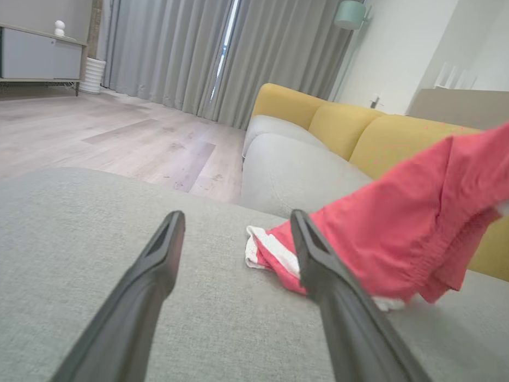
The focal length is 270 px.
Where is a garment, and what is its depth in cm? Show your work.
Position in the image: (404, 228)
Endpoints: (417, 154), (474, 253)
Size in the image = √((474 − 417)² + (253 − 154)²) = 114 px
True size ≈ 10.8 cm
Distance = focal length × true size ÷ size in the image = 270 × 10.8 ÷ 114 = 25.6 cm
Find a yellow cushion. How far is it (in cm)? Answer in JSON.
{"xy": [341, 121], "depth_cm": 193.4}
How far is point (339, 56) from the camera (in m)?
3.309
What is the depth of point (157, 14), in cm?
320.0
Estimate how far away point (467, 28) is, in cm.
153.4
